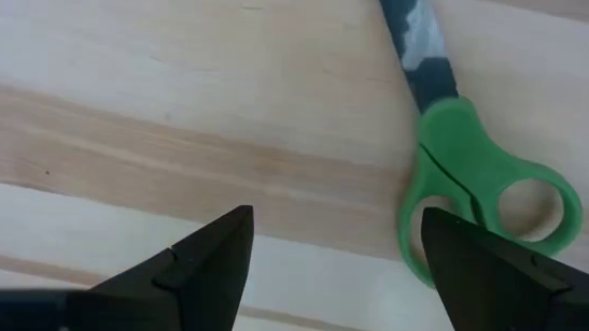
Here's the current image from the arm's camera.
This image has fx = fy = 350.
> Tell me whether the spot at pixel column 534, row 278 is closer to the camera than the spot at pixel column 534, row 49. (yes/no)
Yes.
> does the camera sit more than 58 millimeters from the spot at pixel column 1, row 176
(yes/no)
Yes.
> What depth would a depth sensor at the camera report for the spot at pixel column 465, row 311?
The spot at pixel column 465, row 311 has a depth from the camera of 82 millimeters.
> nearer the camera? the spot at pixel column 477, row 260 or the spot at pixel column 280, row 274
Of the spot at pixel column 280, row 274 and the spot at pixel column 477, row 260, the one nearer the lens is the spot at pixel column 477, row 260.
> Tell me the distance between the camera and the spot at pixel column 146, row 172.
The range from the camera to the spot at pixel column 146, row 172 is 126 millimeters.
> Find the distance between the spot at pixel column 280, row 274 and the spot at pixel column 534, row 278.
The distance of the spot at pixel column 280, row 274 from the spot at pixel column 534, row 278 is about 97 millimeters.
